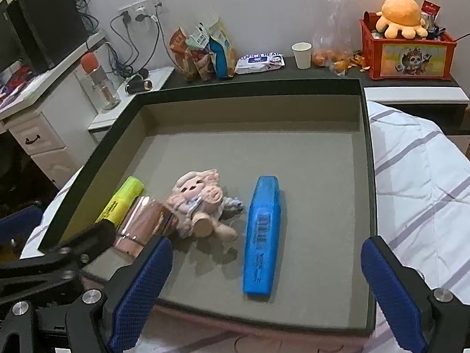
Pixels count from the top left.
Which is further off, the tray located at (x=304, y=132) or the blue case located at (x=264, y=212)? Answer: the tray
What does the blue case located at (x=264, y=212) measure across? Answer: 25 mm
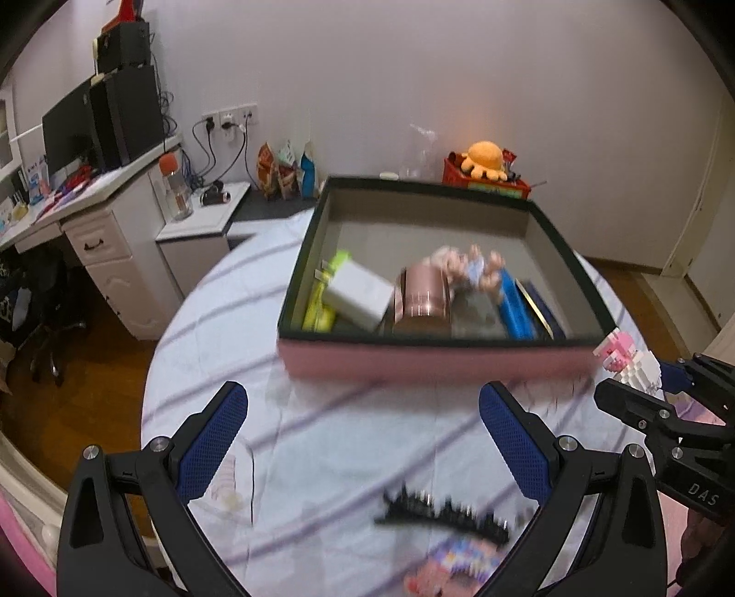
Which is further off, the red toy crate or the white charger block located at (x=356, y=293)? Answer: the red toy crate
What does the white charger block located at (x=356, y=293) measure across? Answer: 50 mm
